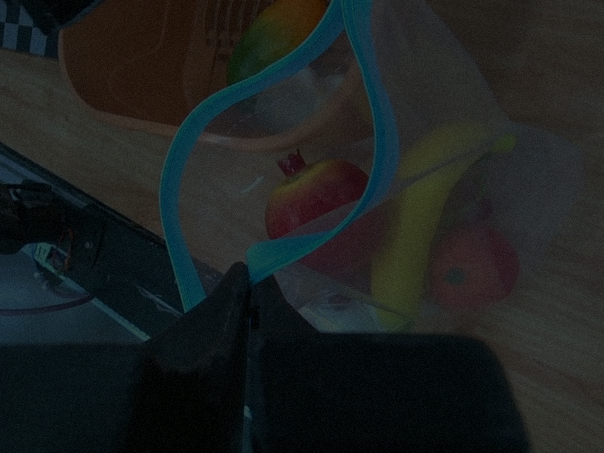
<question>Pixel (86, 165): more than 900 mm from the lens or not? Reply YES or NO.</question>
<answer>NO</answer>
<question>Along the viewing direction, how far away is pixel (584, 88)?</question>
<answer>Its depth is about 327 mm.</answer>
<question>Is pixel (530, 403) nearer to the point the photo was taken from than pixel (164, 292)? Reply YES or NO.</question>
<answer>YES</answer>
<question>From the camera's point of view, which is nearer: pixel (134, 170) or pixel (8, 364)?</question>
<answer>Looks like pixel (8, 364).</answer>
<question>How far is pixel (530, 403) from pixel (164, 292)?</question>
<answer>Roughly 400 mm.</answer>
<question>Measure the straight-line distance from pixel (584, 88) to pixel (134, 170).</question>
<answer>My estimate is 480 mm.</answer>
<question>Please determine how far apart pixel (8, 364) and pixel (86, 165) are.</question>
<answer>I'd say 608 mm.</answer>
